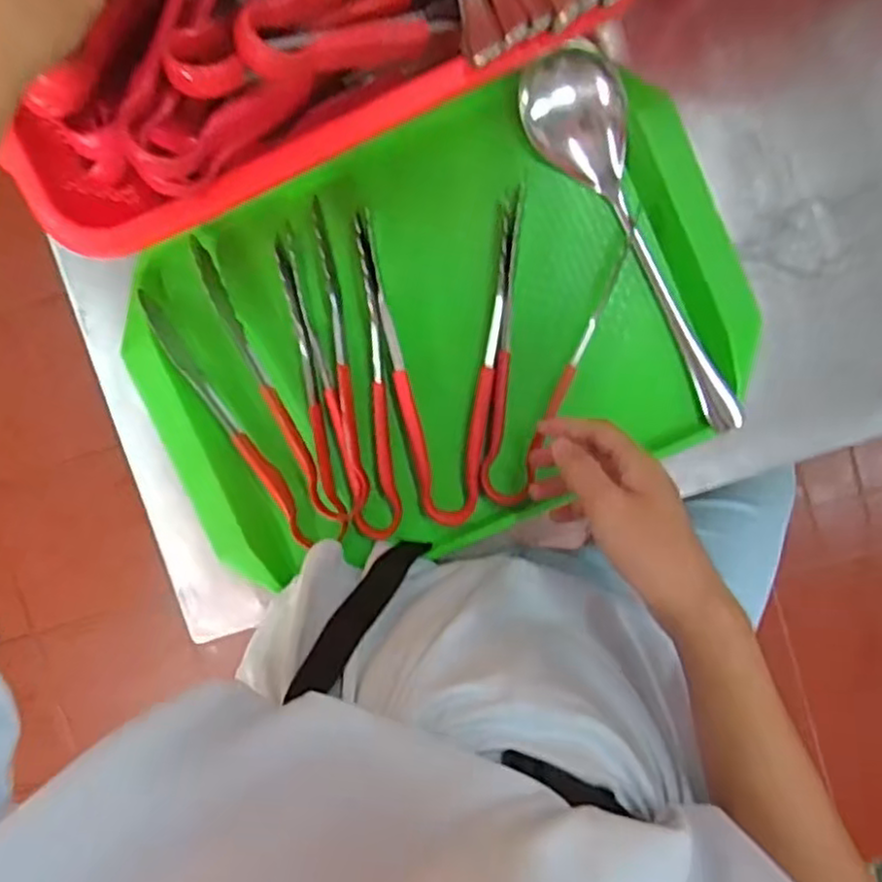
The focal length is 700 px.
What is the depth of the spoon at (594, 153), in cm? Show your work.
Opposite edges: (572, 44), (712, 428)
Real size across the view: about 28.7 cm
Size in the image = sqrt((712 - 572)^2 + (428 - 44)^2) = 409 px
Distance = focal length * real size / size in the image = 700 * 28.7 / 409 = 49.1 cm
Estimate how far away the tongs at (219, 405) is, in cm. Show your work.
Opposite edges: (138, 291), (312, 542)
Real size across the view: about 22.7 cm
Size in the image = sqrt((312 - 138)^2 + (542 - 291)^2) = 305 px
Distance = focal length * real size / size in the image = 700 * 22.7 / 305 = 52.1 cm
